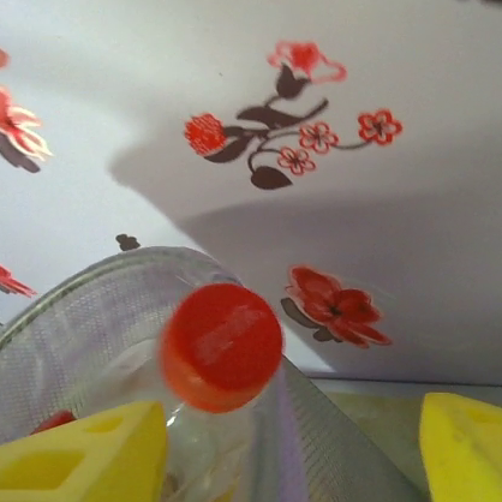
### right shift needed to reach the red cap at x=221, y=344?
nope

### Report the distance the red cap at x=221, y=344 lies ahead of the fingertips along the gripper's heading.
2.2 cm

